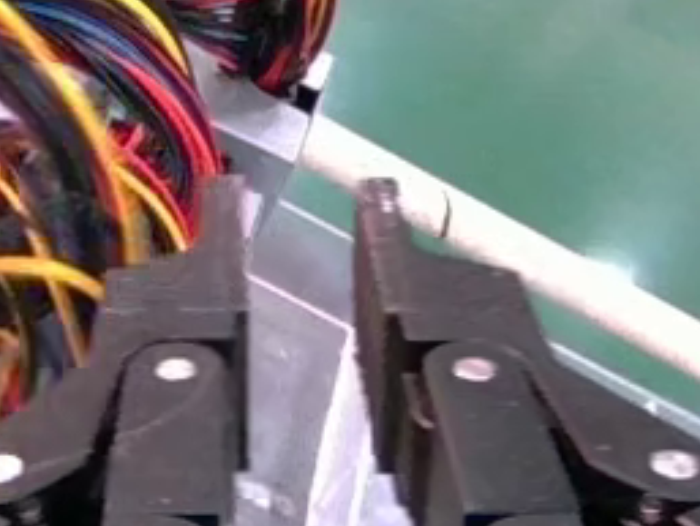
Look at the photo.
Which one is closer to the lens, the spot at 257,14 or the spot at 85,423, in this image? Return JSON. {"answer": "spot at 85,423"}
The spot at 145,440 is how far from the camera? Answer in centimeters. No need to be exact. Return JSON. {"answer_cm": 10}
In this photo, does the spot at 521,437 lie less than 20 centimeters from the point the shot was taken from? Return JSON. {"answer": true}
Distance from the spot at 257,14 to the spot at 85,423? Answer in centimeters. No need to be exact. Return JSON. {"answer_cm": 35}
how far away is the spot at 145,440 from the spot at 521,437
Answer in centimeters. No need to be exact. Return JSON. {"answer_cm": 3}
